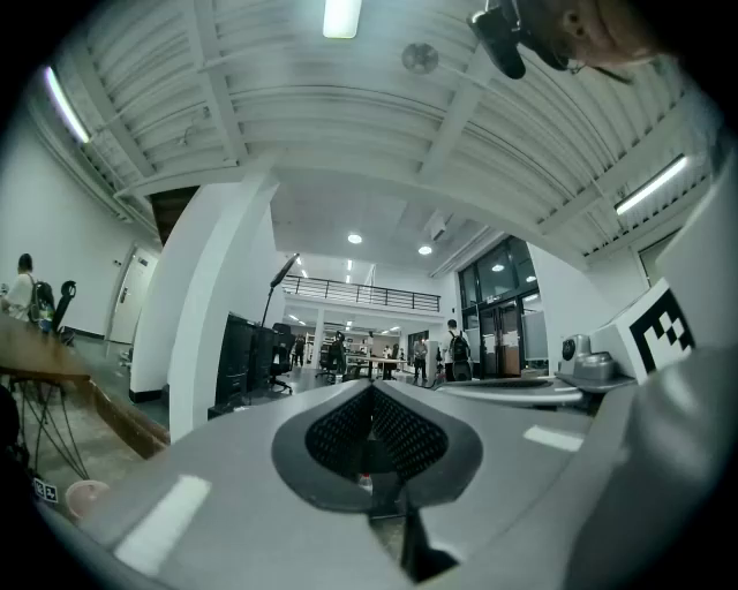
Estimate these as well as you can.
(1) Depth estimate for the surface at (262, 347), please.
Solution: roughly 80.9 inches
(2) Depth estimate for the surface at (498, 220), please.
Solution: roughly 66.1 inches
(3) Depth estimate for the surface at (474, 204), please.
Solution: roughly 61.0 inches
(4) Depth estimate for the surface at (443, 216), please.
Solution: roughly 204.9 inches
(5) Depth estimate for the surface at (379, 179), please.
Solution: roughly 56.2 inches
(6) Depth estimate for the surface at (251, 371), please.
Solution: roughly 71.4 inches
